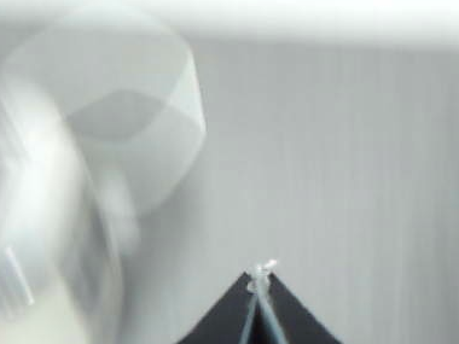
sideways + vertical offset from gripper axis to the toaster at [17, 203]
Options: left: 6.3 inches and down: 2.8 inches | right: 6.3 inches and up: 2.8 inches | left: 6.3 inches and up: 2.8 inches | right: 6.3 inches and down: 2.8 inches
left: 6.3 inches and down: 2.8 inches
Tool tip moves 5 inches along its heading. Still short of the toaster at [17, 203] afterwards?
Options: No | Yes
Yes
